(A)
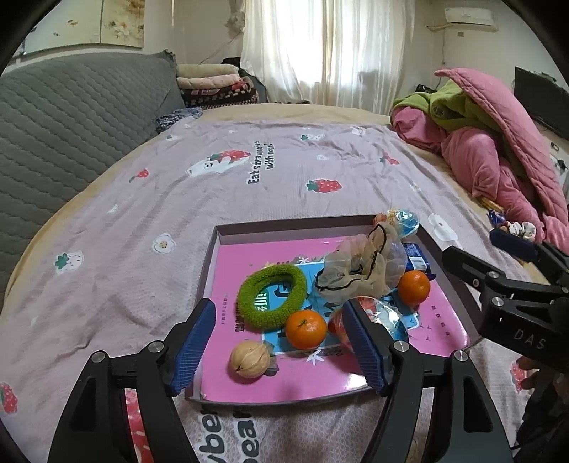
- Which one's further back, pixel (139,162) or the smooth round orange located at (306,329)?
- Pixel (139,162), I'd say.
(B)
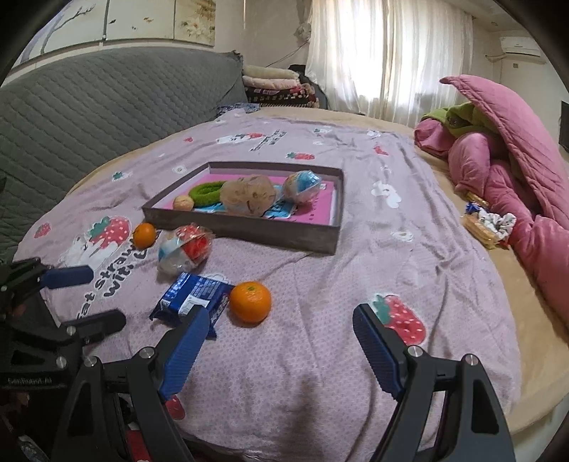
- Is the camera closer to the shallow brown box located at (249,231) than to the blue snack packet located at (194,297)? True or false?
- False
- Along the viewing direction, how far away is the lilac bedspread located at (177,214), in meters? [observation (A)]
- I'd say 0.35 m.
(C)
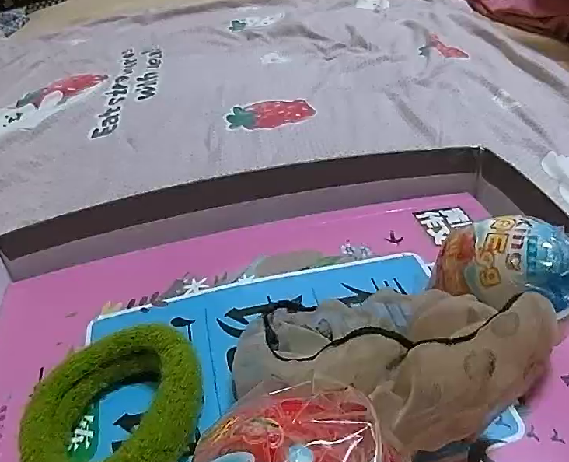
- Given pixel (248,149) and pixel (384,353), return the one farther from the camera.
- Pixel (248,149) is the farther one.
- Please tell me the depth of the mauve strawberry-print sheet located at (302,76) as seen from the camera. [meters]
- Close to 0.48 m.
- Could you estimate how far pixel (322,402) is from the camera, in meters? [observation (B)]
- Roughly 0.13 m.
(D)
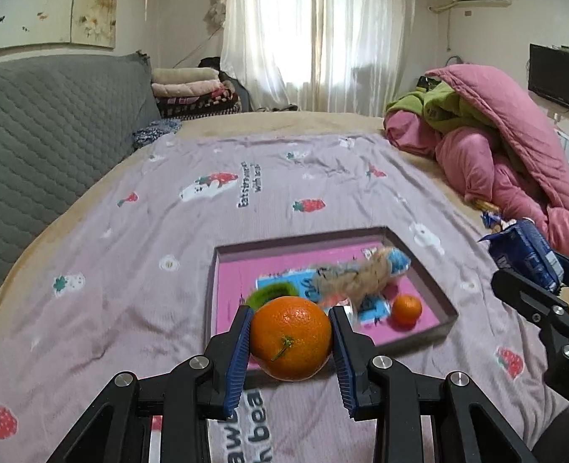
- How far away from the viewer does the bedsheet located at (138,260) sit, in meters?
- The camera is 0.41 m from the bedsheet located at (138,260).
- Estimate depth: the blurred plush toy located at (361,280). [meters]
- The depth is 0.30 m.
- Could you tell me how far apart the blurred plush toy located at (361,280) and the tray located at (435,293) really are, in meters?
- Just about 0.12 m.
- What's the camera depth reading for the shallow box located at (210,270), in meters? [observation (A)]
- Around 0.25 m.
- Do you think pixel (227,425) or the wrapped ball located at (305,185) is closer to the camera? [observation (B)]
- Should be pixel (227,425).
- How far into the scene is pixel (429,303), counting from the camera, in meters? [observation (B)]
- 0.20 m or so.
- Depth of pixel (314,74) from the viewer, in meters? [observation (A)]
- Depth: 2.01 m.
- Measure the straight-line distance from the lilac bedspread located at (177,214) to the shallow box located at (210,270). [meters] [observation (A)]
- The distance is about 0.16 m.
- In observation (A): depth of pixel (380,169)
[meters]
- Estimated at 0.50 m.
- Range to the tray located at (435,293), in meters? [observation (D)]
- I'd say 0.31 m.
